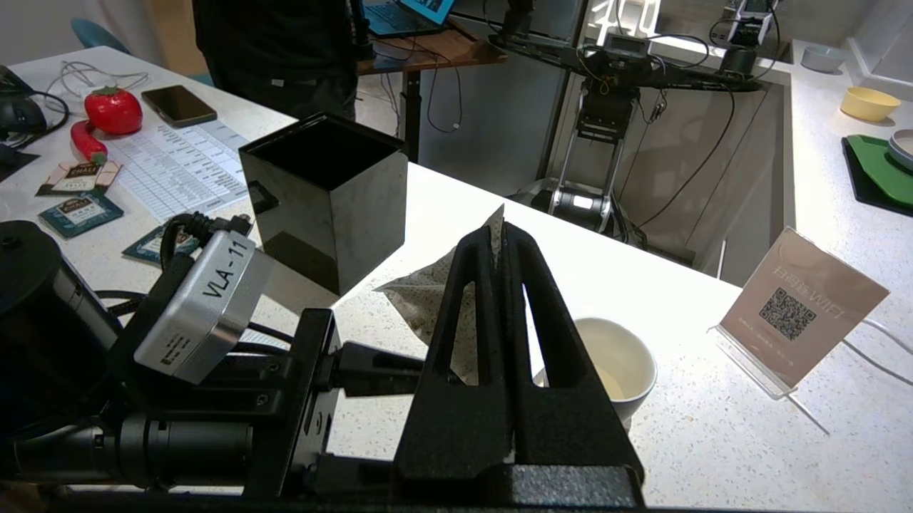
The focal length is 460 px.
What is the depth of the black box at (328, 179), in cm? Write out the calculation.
Actual size: about 21.5 cm
Edges: (312, 116), (355, 284)
Size in the image = sqrt((355 - 312)^2 + (284 - 116)^2) = 173 px
Depth = focal length * actual size / size in the image = 460 * 21.5 / 173 = 57.2 cm
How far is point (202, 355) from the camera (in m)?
0.178
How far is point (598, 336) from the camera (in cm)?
42.8
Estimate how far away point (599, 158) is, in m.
1.343
